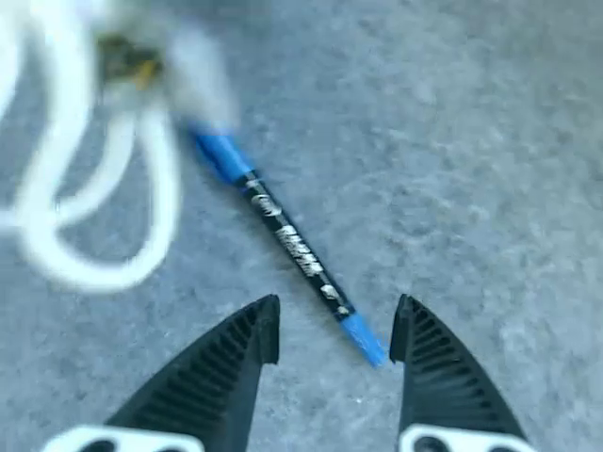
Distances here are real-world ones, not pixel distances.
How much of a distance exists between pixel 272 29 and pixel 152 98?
0.207 feet

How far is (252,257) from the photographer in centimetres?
18.9

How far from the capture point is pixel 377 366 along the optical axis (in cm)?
19.1

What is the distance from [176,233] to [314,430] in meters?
0.106

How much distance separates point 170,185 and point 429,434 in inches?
5.93

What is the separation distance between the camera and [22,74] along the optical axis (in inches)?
7.35

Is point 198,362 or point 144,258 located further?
point 144,258

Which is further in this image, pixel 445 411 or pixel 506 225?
pixel 506 225

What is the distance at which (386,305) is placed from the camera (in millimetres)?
192

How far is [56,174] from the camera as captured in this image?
0.186 meters

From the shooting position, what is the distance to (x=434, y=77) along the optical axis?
0.655 ft

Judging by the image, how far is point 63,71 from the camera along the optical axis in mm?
188

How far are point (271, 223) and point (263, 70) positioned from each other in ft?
0.233

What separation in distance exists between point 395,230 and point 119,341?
13.1cm

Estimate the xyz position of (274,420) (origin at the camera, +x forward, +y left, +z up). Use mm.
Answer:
(186, 17, -85)

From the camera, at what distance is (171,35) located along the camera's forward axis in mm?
192

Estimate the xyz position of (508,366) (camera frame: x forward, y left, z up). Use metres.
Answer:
(0.195, -0.089, -0.064)

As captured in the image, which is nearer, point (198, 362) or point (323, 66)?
point (198, 362)

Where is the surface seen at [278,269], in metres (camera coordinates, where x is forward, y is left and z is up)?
(0.190, 0.016, -0.019)

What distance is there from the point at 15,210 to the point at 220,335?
13.4 centimetres

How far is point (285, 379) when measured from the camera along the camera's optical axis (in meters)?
0.188
